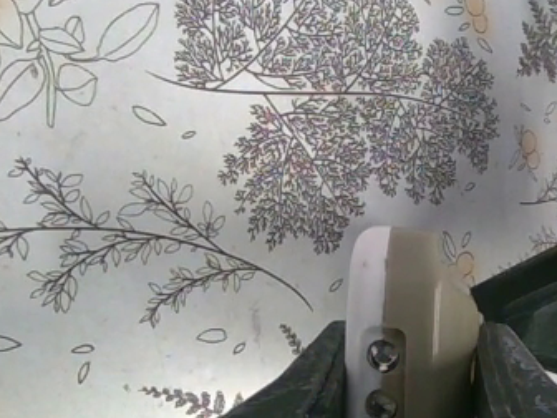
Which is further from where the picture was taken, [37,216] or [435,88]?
[435,88]

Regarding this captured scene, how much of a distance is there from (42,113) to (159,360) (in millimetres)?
65

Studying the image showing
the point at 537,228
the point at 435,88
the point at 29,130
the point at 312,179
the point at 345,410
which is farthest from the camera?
the point at 537,228

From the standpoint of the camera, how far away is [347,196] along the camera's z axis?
0.736 feet

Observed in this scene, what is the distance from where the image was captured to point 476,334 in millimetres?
125

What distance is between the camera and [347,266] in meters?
0.224

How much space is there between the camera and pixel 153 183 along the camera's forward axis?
189mm

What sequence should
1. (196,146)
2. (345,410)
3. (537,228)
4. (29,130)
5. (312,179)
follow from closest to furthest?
(345,410)
(29,130)
(196,146)
(312,179)
(537,228)

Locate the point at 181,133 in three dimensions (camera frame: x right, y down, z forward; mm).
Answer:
(-24, -19, 194)

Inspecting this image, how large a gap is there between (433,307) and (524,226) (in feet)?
0.580

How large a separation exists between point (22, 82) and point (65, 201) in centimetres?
2.7

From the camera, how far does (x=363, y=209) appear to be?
0.228 metres

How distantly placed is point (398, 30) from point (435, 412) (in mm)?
155

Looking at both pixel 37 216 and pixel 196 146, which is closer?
pixel 37 216

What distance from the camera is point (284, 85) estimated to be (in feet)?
0.692

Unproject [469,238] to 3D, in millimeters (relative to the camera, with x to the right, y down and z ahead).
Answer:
(71, 11, 257)

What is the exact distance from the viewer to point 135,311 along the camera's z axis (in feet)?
0.611

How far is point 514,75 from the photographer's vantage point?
10.71 inches

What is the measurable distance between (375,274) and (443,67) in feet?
0.488

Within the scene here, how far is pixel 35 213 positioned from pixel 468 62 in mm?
157

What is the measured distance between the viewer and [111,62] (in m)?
0.184

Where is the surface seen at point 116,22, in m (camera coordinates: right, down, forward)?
(-0.037, -0.044, 0.184)

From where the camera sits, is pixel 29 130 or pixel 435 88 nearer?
pixel 29 130
